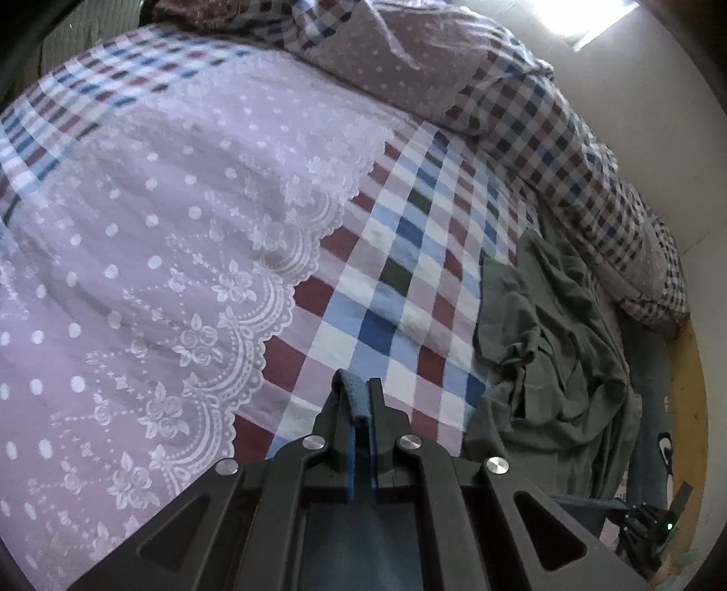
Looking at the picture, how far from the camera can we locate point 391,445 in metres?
0.07

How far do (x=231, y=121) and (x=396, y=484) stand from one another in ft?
0.89

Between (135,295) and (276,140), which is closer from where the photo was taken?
(135,295)

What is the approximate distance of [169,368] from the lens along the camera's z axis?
0.376 ft

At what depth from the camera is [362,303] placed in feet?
0.60

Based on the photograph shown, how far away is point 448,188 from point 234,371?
284 millimetres

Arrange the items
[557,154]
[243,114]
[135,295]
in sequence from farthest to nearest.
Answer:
[557,154], [243,114], [135,295]

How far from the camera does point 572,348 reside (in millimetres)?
275

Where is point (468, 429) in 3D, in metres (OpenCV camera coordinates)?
(0.081, 0.084, 0.183)

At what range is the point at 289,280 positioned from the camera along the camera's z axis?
0.17 metres

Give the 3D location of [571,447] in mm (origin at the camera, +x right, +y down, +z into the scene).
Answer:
(246, 152, 225)

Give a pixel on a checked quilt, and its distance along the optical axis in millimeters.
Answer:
(545,127), 338 millimeters

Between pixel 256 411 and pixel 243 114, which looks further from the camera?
pixel 243 114

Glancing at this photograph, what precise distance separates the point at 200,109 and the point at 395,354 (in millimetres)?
268

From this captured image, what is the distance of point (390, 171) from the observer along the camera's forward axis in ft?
0.81

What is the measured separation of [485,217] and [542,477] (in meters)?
0.30

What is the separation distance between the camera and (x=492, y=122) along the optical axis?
35.9cm

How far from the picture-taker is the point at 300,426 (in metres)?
0.14
